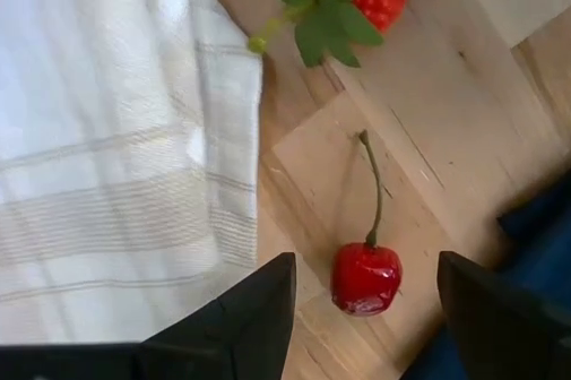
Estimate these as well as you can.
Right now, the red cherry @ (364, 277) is 4 mm from the gripper tips.
